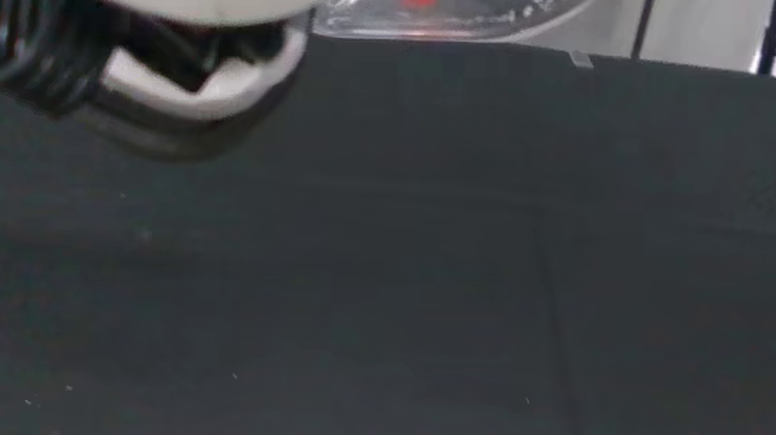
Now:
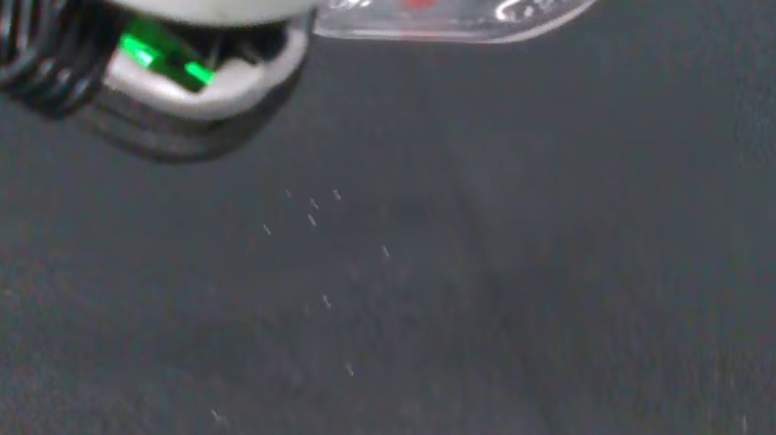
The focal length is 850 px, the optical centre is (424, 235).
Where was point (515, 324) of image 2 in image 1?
out of view
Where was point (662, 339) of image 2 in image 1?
out of view
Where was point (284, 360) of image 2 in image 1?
out of view
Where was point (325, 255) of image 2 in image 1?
out of view
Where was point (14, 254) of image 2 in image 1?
out of view
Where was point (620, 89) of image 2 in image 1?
[738, 400]
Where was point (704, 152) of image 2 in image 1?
out of view
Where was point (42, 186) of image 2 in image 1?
[290, 419]
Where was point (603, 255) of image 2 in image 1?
out of view
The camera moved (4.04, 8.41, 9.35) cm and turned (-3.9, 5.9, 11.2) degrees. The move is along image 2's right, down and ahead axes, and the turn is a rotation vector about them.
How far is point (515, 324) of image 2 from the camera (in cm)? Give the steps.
Same point in image 1: out of view, so can't triangulate
Depth ≈ 22.5 cm
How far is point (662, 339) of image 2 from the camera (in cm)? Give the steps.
Same point in image 1: out of view, so can't triangulate
Depth ≈ 22.2 cm
